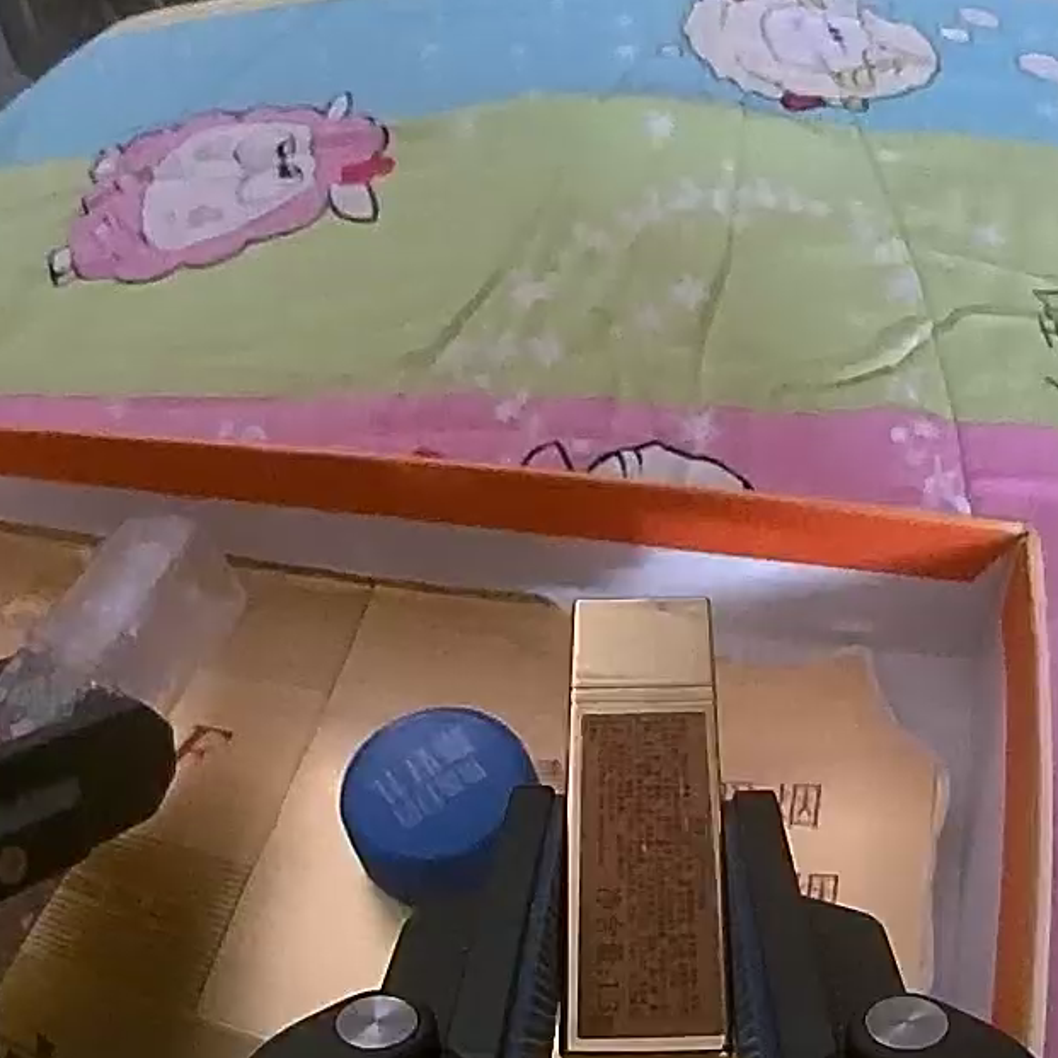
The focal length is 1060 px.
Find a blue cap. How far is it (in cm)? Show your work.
Pixel: (430, 782)
Endpoints: (381, 886), (475, 710)
Size in pixels = √((475 - 381)² + (886 - 710)²) = 200 px
True size ≈ 3.0 cm
Depth = focal length · true size / size in pixels = 1060 · 3.0 / 200 = 15.9 cm
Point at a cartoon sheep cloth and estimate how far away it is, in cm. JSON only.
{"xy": [183, 198], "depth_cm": 29.5}
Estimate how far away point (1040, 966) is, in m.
0.109
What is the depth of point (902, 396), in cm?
21.6
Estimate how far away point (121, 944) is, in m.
0.143
